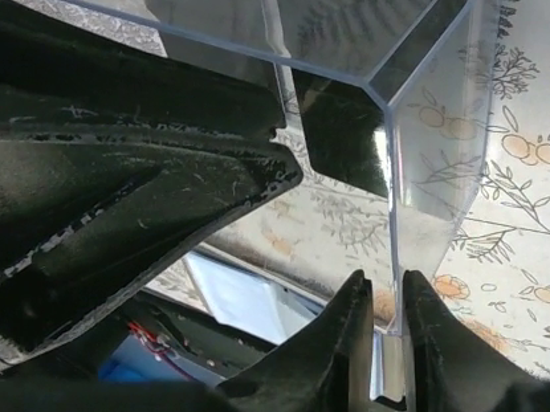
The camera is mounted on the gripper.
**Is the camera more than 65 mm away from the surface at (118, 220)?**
Yep.

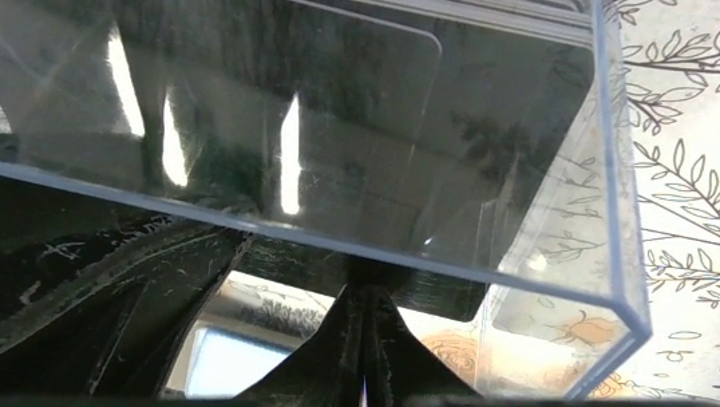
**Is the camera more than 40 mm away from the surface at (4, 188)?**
Yep.

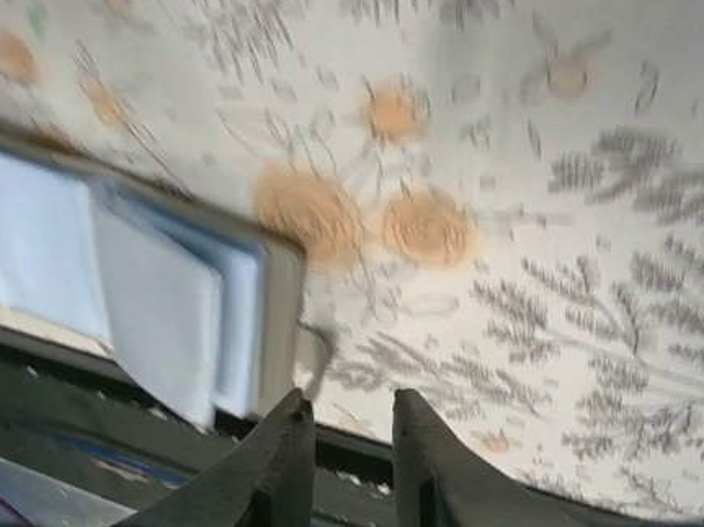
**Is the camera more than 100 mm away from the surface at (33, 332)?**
Yep.

